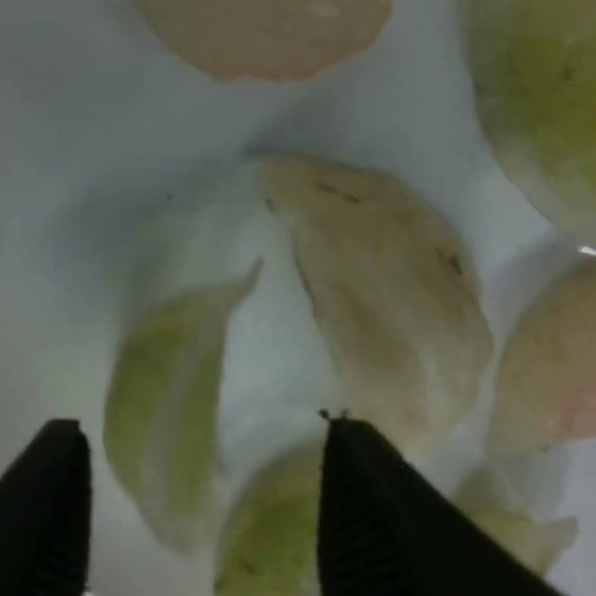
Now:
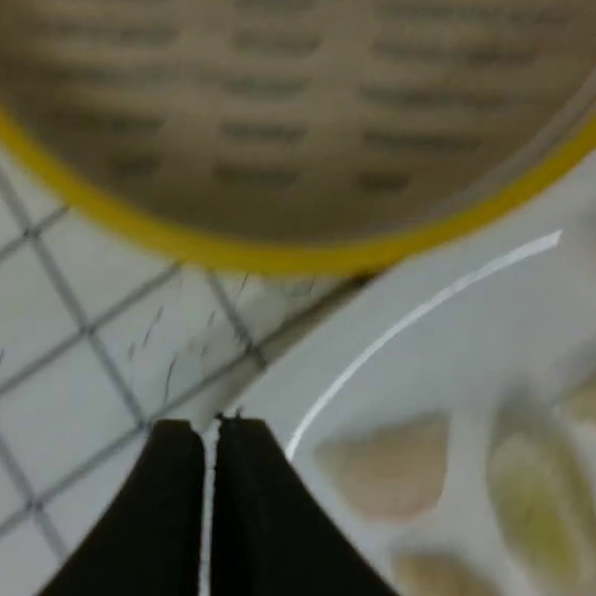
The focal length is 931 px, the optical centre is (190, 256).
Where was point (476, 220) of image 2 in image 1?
out of view
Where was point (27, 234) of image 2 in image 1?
out of view
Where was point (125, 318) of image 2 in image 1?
out of view
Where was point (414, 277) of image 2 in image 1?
out of view
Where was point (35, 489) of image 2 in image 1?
out of view
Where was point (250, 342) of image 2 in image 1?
out of view
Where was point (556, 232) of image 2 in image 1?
out of view
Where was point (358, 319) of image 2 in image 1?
out of view
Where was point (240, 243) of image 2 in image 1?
out of view
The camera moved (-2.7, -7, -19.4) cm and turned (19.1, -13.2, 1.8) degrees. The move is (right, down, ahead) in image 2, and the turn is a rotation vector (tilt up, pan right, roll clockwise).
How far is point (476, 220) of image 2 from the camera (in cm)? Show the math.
Same point in image 1: out of view, so can't triangulate
Depth ≈ 27.7 cm
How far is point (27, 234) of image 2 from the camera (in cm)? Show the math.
Same point in image 1: out of view, so can't triangulate
Depth ≈ 34.4 cm
